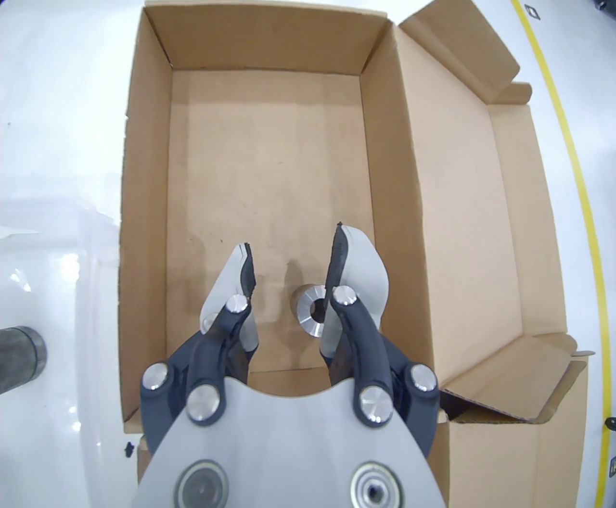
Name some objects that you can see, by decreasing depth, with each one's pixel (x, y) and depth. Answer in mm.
1. open cardboard box: [269, 126]; 233 mm
2. silver metal cylinder: [307, 301]; 171 mm

